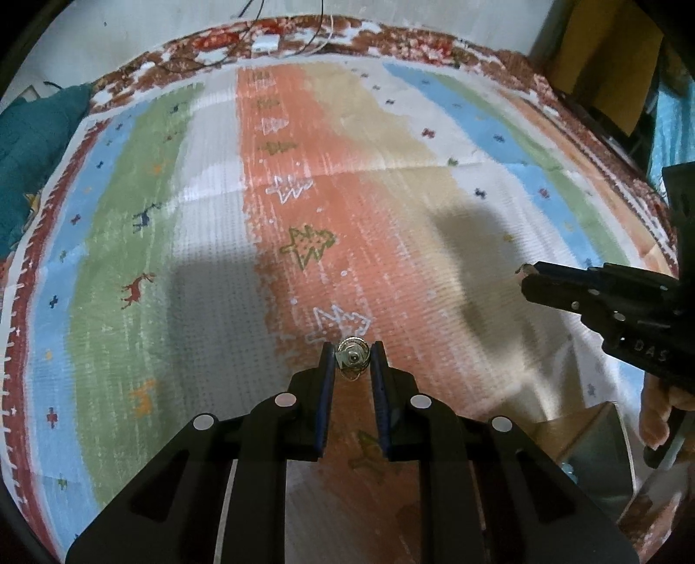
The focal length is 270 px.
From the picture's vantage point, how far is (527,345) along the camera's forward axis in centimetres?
17.6

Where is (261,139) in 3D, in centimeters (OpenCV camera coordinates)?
(-10.2, -16.7, 25.6)

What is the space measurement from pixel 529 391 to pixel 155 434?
261mm

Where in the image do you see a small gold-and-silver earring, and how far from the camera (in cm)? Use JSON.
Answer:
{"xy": [354, 355], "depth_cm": 12.0}

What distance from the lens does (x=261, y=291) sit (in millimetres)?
172

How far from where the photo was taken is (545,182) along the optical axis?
30.3cm

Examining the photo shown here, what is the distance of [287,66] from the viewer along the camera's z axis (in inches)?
15.10

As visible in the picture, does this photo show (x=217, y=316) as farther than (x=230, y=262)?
No

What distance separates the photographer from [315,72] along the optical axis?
376 mm

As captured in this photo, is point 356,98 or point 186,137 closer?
point 186,137

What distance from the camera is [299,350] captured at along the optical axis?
15.7cm

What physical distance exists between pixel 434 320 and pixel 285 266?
11.1 cm

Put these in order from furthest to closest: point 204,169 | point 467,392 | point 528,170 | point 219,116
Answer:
point 528,170, point 219,116, point 204,169, point 467,392

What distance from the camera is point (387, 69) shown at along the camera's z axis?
433 mm

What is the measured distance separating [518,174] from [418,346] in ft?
0.970

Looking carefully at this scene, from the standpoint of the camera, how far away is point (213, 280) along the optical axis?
17.1 cm

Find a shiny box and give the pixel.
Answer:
(599, 450)

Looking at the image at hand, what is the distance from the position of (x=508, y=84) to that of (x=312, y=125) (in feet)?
2.753

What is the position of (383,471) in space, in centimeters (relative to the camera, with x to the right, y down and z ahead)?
(1.8, 10.7, 12.7)
